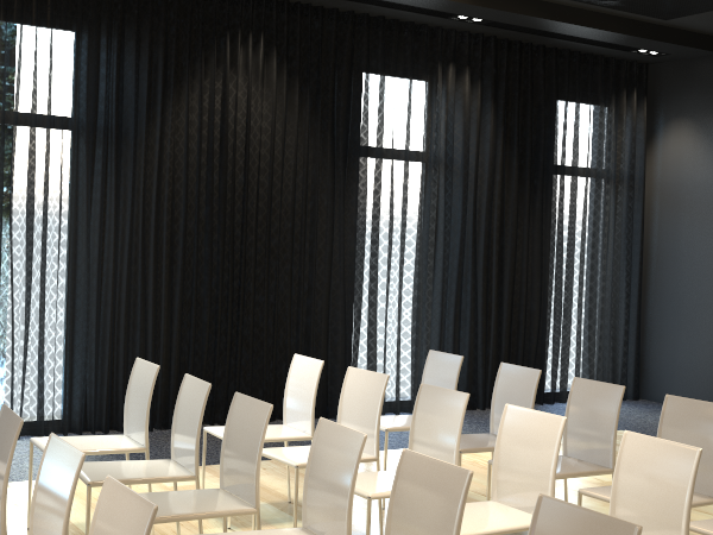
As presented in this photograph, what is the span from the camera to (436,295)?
9524 millimetres

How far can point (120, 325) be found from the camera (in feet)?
26.2

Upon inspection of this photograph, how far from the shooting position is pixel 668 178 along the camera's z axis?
10.7m

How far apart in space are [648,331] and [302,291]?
13.7ft

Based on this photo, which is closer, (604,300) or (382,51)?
(382,51)

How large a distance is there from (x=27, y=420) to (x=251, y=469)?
4.02 m

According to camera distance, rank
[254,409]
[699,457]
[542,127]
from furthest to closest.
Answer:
[542,127] > [254,409] > [699,457]

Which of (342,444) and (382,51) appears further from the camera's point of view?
(382,51)

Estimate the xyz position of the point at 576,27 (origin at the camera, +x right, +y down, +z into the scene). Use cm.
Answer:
(197, -214, 934)

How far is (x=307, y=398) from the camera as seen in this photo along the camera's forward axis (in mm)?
5871

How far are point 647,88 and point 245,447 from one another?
7.65 metres

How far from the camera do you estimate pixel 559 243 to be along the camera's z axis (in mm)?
10145

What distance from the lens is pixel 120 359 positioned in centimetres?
799

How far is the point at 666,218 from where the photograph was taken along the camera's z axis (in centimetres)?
1075

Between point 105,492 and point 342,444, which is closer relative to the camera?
point 105,492

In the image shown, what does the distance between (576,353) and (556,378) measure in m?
0.35

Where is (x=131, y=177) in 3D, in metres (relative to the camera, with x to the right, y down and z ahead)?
(-1.68, -0.67, 7.94)

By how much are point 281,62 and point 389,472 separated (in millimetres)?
4625

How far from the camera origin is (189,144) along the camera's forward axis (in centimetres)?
833

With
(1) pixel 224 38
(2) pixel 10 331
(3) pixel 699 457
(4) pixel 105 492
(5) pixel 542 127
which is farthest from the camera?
(5) pixel 542 127

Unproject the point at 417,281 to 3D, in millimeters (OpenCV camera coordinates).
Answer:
(542, 121, 9303)

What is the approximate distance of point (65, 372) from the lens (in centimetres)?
777

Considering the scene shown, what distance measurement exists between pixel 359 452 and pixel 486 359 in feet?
20.2
